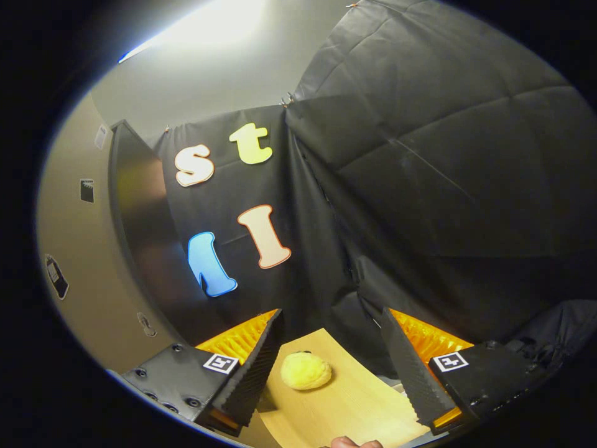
Query: Which object has the greater depth, the spot at column 213, row 288 or the spot at column 283, row 201?
[a] the spot at column 213, row 288 [b] the spot at column 283, row 201
Result: [b] the spot at column 283, row 201
Query: Tell me whether the spot at column 201, row 281 is closer to the camera than the spot at column 374, row 108.
[a] No [b] Yes
Result: [a] No
Query: Estimate how far from the lens the spot at column 343, row 148 is.
[a] 11.8 in [b] 5.6 in [c] 24.5 in [d] 2.7 in
Result: [c] 24.5 in
Query: the depth at the spot at column 321, row 340?
[a] 26.9 in [b] 19.0 in
Result: [a] 26.9 in
Query: How far from the spot at column 402, row 211 is the spot at column 374, row 108?
[a] 13.3 in [b] 7.6 in
Result: [a] 13.3 in
Query: What is the depth value of the spot at column 402, row 211?
[a] 19.3 in [b] 30.2 in
Result: [a] 19.3 in
Query: How far is the spot at column 283, row 201 away from the spot at column 343, row 148?
[a] 31.8 in [b] 16.4 in
Result: [b] 16.4 in
